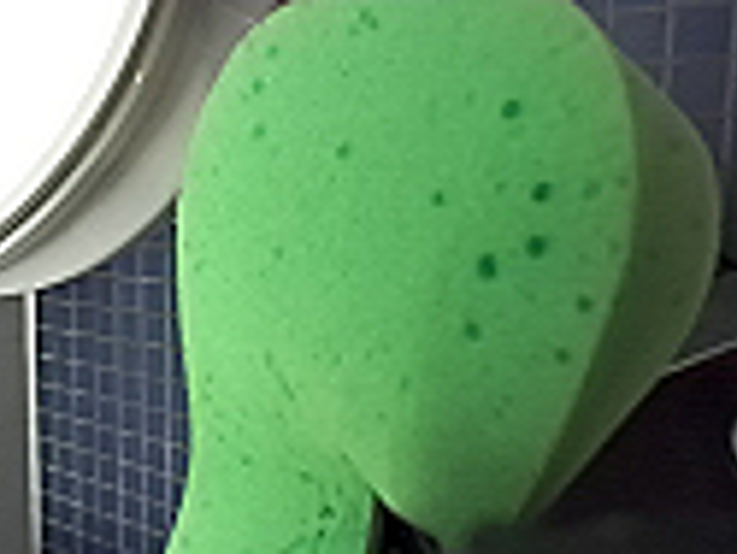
The sponge at (421,268) sits eight centimetres from the camera.
Pixel (79,321) lies at roughly eighty-one centimetres from the camera.
Of pixel (173,439) and pixel (698,55), the one farther from the camera is pixel (173,439).
The picture puts pixel (67,374) at a depth of eighty-two centimetres.
Looking at pixel (362,315) and pixel (156,503), what sits nearer the lens is pixel (362,315).
Pixel (85,480) sits eighty-three centimetres from the camera.
Measured in 3D, the distance from pixel (67,374) to the sponge at (421,268) is ninety-one centimetres.
Pixel (85,480) lies at a distance from pixel (698,55) of about one hundred two centimetres.
